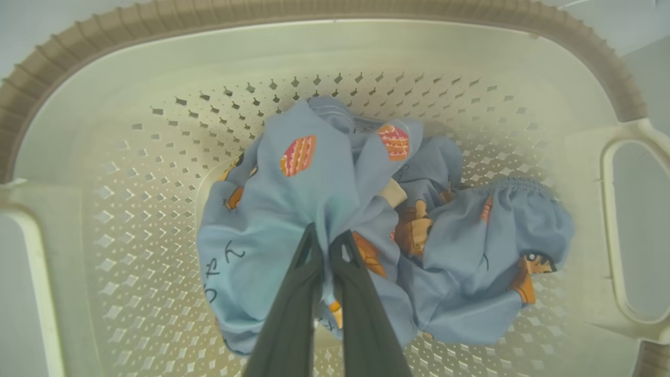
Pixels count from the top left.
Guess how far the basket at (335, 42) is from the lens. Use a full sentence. Along the camera's viewing axis, the basket at (335, 42) is 11.6 cm out.
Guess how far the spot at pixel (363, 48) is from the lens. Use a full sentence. Along the camera's viewing axis, the spot at pixel (363, 48) is 12.2 cm out.
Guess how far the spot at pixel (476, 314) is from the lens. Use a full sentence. Along the camera's viewing axis, the spot at pixel (476, 314) is 15.5 cm out.
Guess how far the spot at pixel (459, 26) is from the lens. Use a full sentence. Along the camera's viewing axis, the spot at pixel (459, 26) is 11.6 cm out.
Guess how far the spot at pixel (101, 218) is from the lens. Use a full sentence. Along the camera's viewing axis, the spot at pixel (101, 218) is 12.5 cm out.
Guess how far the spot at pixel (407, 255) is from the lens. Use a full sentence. Along the camera's viewing axis, the spot at pixel (407, 255) is 17.0 cm out.
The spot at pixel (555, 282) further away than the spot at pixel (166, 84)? yes
